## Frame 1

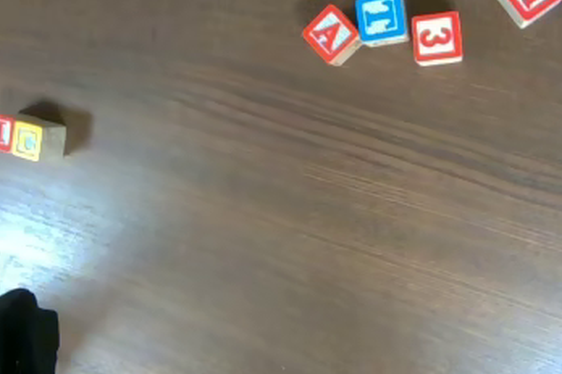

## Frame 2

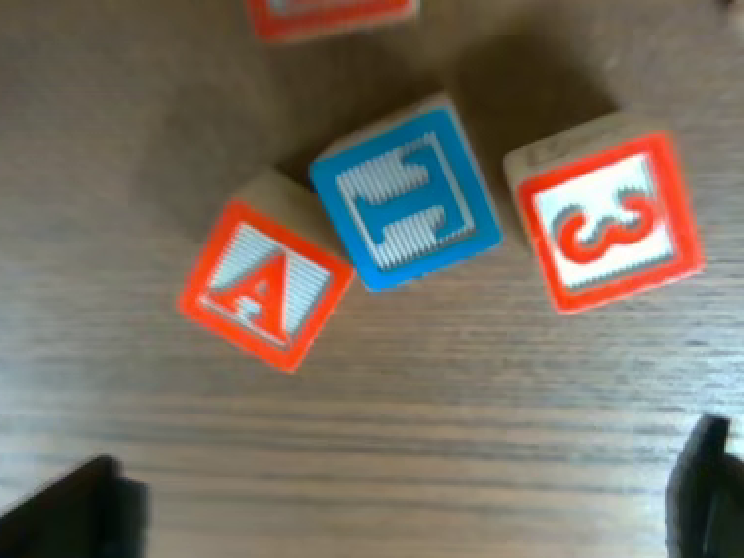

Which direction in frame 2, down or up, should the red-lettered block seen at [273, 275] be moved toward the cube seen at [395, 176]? up
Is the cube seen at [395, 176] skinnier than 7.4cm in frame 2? yes
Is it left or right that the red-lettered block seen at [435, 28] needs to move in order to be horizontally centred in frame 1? left
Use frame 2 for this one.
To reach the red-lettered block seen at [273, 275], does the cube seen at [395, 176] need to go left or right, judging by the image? left
